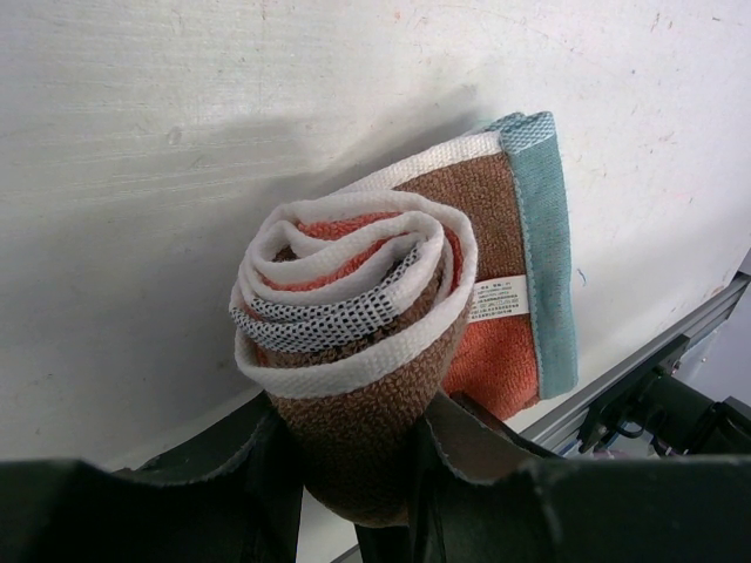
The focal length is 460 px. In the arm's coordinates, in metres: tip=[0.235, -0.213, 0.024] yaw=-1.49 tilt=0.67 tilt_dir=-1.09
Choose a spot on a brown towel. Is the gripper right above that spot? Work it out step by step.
Brown towel: at (352, 352)
Spot straight below the gripper: (330, 333)
Error right in the image ≈ -0.023 m, after correcting for the viewing angle (in raw pixels, the point is right of the landing spot)
Error up in the image ≈ 0.040 m, after correcting for the viewing angle (in raw pixels, the point is below the landing spot)
Image right, in the arm's axes = (cos(yaw), sin(yaw)) = (cos(-1.49), sin(-1.49)) = (0.081, -0.997)
Image up, in the arm's axes = (-sin(yaw), cos(yaw)) = (0.997, 0.081)
Move = error right × image right + error up × image up = -0.023 × (0.081, -0.997) + 0.040 × (0.997, 0.081) = (0.038, 0.026) m
Goal = tip + move = (0.235, -0.213) + (0.038, 0.026) = (0.273, -0.187) m
Distance to move = √(0.038² + 0.026²) = 0.046 m
Lined up (within 0.02 m)? 0.046 ≥ 0.02, so no
